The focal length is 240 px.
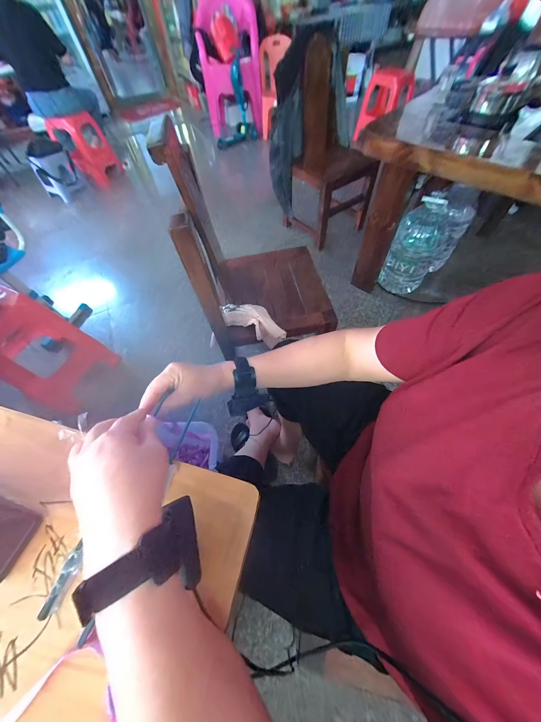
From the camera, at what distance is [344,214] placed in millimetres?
1497

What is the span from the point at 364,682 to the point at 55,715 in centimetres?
45.8

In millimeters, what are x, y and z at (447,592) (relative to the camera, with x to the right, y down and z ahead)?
(128, 168, 173)

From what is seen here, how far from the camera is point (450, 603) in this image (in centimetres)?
16.9

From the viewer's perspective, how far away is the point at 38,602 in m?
0.227

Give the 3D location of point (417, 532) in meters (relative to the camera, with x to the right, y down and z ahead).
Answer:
(0.130, 0.152, 0.211)

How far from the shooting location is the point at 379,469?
274mm

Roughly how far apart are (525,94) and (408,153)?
44.5 cm

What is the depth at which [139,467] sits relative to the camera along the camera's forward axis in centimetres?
21.1

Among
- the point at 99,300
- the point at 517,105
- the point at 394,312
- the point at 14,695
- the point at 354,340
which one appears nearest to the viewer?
the point at 14,695

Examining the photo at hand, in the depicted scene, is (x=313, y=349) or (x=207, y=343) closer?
(x=313, y=349)

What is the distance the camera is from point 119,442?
22.0 centimetres

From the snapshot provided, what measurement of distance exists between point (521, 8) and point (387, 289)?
194.6 cm

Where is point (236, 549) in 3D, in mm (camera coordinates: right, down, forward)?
(-34, 189, 240)

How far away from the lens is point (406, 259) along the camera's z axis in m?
1.203

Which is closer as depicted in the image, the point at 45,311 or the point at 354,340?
the point at 354,340

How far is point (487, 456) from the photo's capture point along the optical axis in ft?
0.622

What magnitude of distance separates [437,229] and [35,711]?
5.478ft

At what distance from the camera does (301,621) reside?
384 millimetres

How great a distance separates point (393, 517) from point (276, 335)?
0.569 meters

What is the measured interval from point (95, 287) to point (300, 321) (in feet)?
6.379

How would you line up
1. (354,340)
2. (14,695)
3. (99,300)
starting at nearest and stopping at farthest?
(14,695) < (354,340) < (99,300)

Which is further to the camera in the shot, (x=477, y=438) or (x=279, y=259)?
(x=279, y=259)
